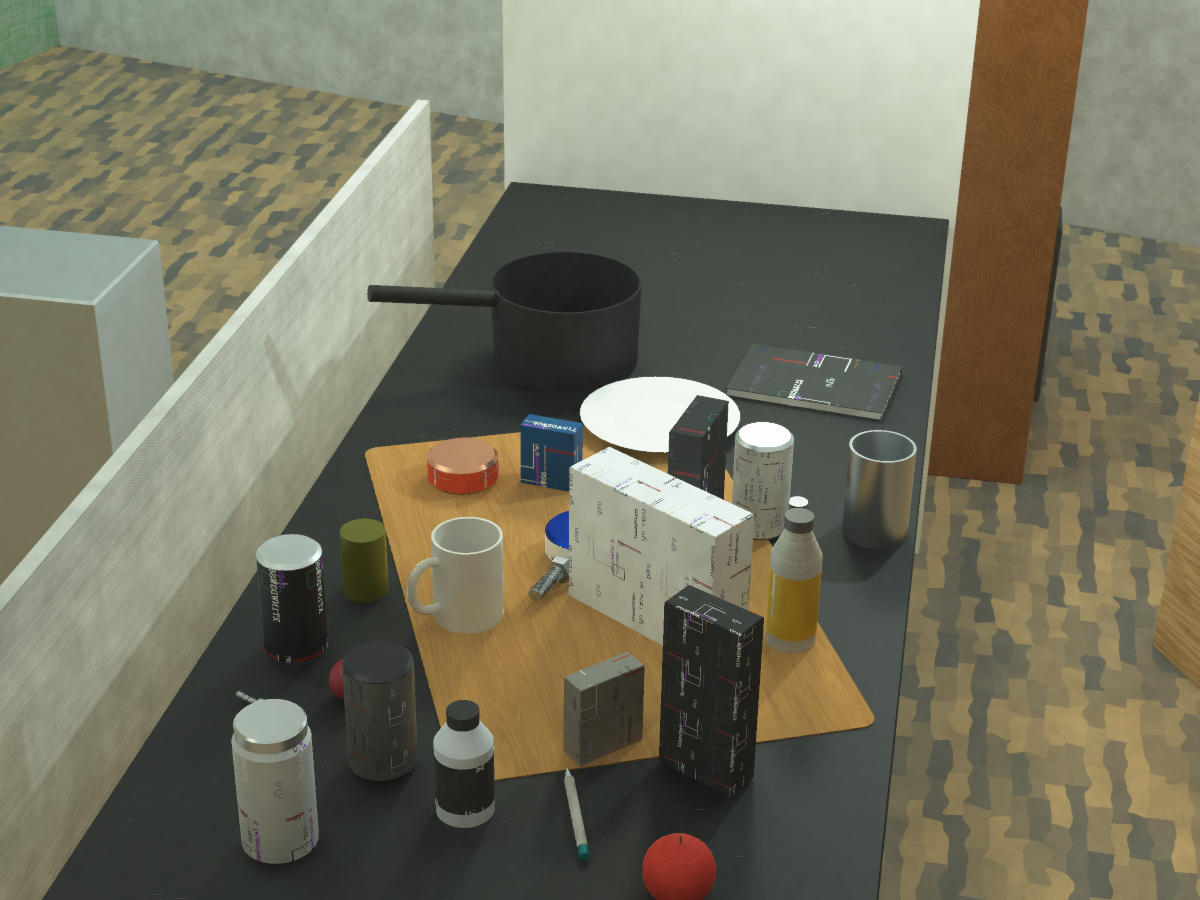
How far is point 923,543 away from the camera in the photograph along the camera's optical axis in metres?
3.393

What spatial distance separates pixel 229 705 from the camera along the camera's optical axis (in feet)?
6.313

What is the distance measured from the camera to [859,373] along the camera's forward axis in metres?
2.557

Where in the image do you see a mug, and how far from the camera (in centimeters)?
[878,489], 216.0 centimeters

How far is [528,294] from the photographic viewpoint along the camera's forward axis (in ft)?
8.690

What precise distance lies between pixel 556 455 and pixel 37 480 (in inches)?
40.94

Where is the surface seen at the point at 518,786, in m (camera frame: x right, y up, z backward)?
(-0.077, -0.317, -1.820)

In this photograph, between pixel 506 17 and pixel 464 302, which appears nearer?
pixel 464 302

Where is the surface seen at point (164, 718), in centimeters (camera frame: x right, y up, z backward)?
(-43.0, -26.5, -190.4)

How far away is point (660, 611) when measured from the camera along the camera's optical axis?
200.4 centimetres

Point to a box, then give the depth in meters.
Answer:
(603, 708), 1.829 meters

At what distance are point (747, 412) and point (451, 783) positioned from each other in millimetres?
878

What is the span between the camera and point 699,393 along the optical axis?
249.7cm

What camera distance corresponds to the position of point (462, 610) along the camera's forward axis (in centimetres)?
202.3

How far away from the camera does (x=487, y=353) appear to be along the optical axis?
2.621m

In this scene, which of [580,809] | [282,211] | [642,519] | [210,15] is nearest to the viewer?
[580,809]

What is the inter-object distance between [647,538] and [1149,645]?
1444 millimetres

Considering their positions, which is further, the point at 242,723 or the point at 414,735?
the point at 414,735

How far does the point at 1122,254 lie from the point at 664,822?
10.139ft
